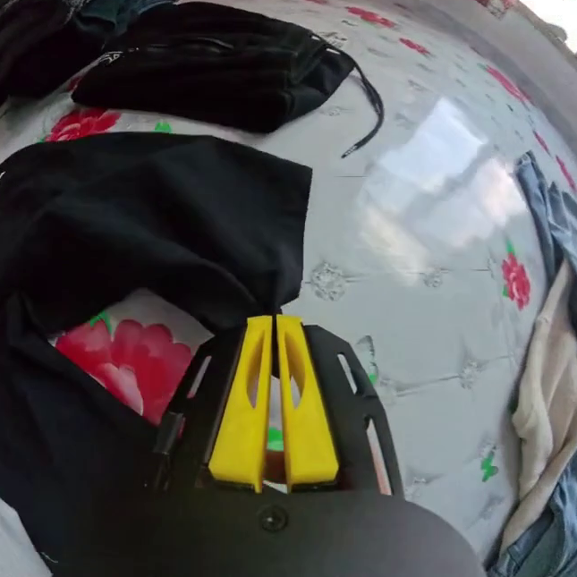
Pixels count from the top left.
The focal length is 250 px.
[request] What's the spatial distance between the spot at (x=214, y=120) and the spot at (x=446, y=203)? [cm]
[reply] Approximately 35.7 centimetres
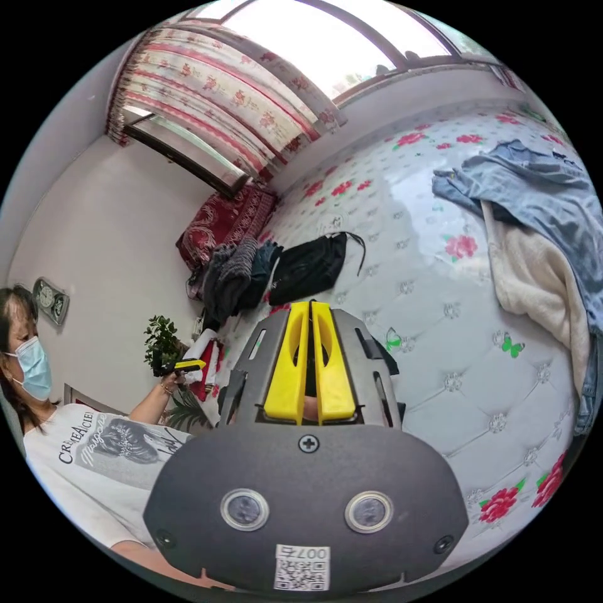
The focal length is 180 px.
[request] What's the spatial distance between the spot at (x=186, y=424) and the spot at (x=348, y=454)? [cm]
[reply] Approximately 247.0 centimetres
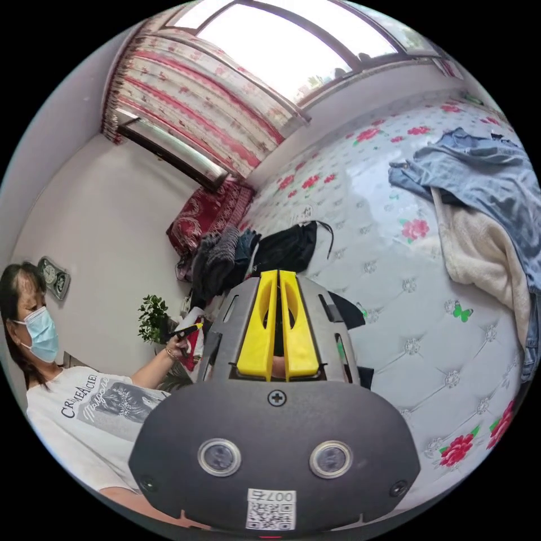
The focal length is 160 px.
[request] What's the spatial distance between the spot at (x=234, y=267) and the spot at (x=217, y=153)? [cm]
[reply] Approximately 173.8 centimetres
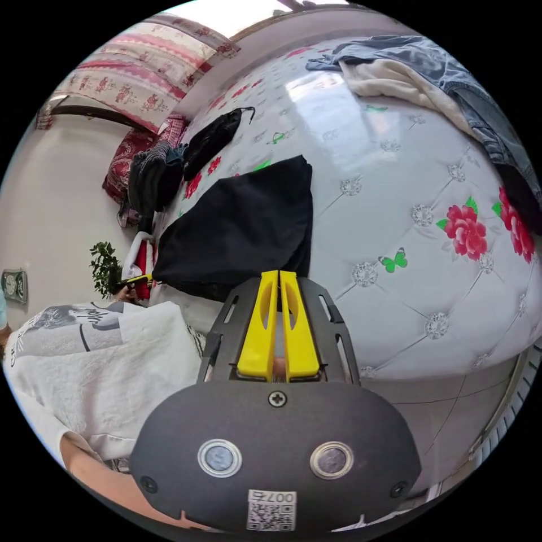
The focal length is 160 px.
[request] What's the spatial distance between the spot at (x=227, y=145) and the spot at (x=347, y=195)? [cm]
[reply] Approximately 64.3 centimetres
